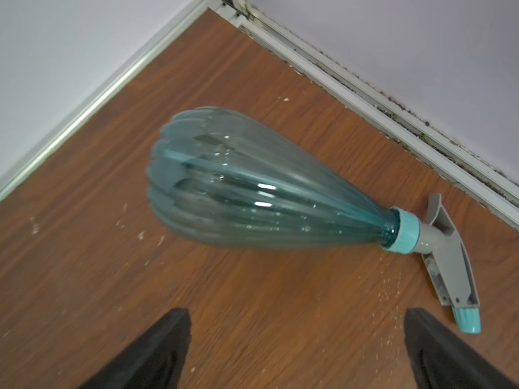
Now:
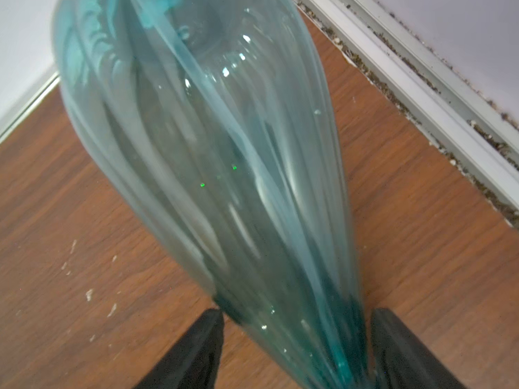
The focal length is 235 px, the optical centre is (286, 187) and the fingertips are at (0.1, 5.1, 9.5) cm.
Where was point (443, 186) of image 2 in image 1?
[355, 126]
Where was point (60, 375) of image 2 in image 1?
[121, 296]
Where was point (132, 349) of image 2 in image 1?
[179, 260]
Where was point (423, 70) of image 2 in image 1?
[343, 80]
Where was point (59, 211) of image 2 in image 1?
[110, 188]
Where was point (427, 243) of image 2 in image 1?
[352, 155]
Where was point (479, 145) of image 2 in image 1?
[379, 114]
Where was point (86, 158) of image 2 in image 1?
[129, 150]
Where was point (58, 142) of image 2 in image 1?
[104, 145]
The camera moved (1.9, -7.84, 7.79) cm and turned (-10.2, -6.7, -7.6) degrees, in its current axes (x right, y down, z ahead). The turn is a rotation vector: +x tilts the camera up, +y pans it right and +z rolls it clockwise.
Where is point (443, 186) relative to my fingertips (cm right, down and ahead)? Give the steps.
In image 1: (355, 126)
Lens distortion: small, but non-square pixels can throw off triangulation
Depth ≈ 11.9 cm
Right of the camera = (x - centre x) × depth / focal length = (443 - 286) × 11.9 / 235 = 8.0 cm
Down from the camera = (y - centre y) × depth / focal length = (186 - 187) × 11.9 / 235 = -0.1 cm
From the fingertips = (right, down, depth) - fingertips = (8.0, -0.1, 11.9) - (0.1, 5.1, 9.5) = (7.9, -5.2, 2.4) cm
Between the fingers? no
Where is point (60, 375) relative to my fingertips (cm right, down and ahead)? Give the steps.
In image 1: (121, 296)
Lens distortion: small
Without the rotation = (121, 296) rotated by (10.2, 6.7, 7.6) degrees = (158, 225)
Parallax in y = 225 - 375 = -150 px
Pixels from centre = 225 - 187 = 38 px
Depth = (focal length × move down - pixels from centre × move ahead) / parallax = (235 × (-7.84) - 38 × 7.79) / (-150) = (-1842.4 - 296.02) / (-150) = -2138.42 / (-150) = 14.3 cm
Right of the camera ≈ -13.9 cm
Down from the camera ≈ 10.7 cm
From the fingertips = (right, down, depth) - fingertips = (-13.9, 10.7, 14.3) - (0.1, 5.1, 9.5) = (-14.0, 5.6, 4.8) cm
Between the fingers? no
